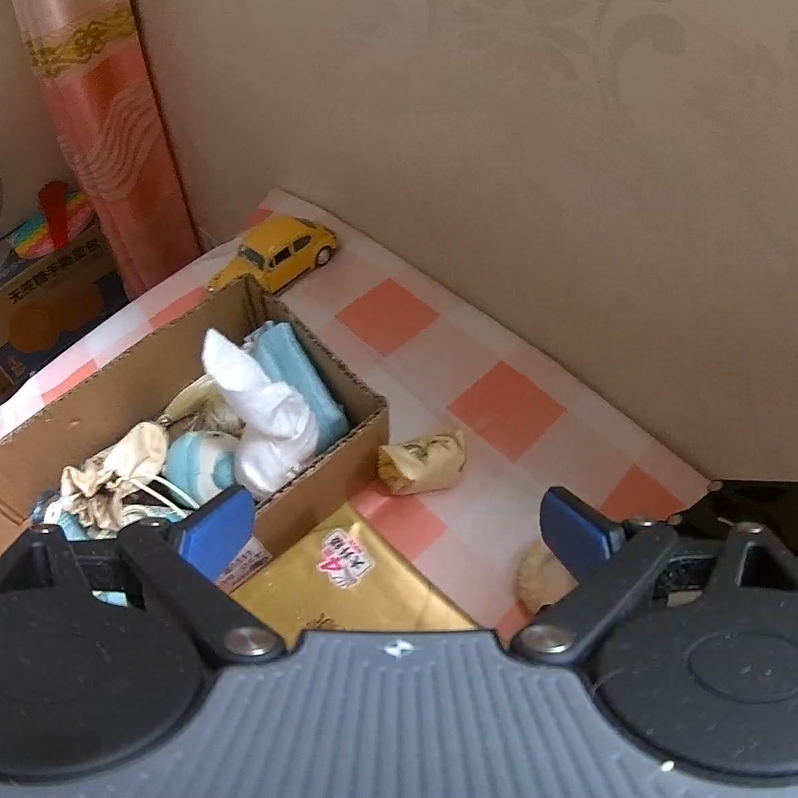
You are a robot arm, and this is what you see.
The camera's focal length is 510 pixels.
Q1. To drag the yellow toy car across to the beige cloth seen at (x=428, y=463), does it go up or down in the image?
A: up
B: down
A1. B

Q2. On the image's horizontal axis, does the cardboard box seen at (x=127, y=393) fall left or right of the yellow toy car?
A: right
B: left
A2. B

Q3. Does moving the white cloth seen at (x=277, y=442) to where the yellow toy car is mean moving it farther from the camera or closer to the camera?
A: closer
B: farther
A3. B

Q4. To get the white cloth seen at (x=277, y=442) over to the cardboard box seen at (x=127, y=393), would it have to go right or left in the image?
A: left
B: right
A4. A

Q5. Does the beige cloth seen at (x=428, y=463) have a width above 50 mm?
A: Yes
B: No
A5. B

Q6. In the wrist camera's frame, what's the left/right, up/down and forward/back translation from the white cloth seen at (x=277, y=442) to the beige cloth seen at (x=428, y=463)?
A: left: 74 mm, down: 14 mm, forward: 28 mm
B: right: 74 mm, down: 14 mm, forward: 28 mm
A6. B

